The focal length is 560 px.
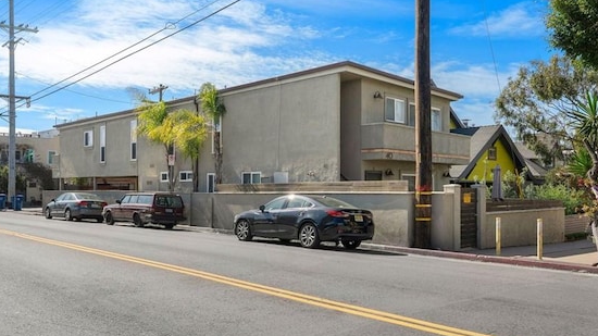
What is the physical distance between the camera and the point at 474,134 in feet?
115

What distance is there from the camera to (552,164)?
119 feet

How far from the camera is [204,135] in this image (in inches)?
1050

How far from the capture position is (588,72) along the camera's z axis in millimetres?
26406

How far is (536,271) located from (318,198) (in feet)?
20.0

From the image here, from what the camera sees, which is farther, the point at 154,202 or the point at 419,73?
the point at 154,202

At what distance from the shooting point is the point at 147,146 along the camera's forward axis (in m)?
32.4

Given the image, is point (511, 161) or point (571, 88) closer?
point (571, 88)

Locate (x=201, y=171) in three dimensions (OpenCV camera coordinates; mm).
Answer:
(-4899, 162, 28458)

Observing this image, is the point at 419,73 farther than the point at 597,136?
Yes

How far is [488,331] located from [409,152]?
17.4m

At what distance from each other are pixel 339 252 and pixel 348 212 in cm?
115

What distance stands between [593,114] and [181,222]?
58.0ft

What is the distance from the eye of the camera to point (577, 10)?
12.7 m

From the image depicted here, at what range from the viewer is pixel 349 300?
7717 mm

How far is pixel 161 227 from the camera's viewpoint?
23758 millimetres

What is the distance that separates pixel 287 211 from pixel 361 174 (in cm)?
739

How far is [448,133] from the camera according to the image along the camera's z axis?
2580 centimetres

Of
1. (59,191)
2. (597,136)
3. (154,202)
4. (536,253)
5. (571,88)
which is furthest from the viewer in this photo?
(59,191)

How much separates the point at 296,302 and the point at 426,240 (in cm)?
819

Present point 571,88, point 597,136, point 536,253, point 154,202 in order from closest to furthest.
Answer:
point 597,136 → point 536,253 → point 154,202 → point 571,88

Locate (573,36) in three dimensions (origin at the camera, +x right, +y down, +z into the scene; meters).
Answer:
(6.50, -3.12, 13.03)

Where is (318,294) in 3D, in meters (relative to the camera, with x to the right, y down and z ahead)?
(0.28, 1.84, 8.18)
